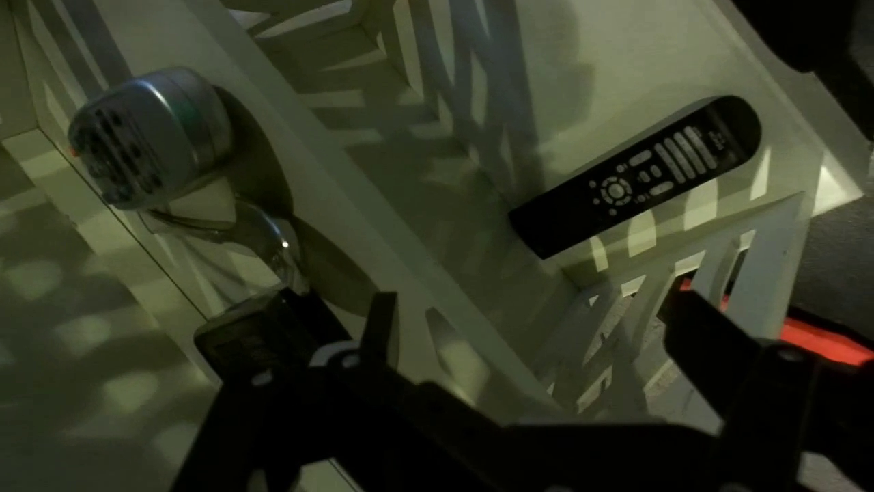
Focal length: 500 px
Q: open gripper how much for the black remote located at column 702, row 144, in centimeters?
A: 5.4 cm.
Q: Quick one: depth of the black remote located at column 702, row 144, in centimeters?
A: 36.4 cm.
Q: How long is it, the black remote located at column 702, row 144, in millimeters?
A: 233 mm.
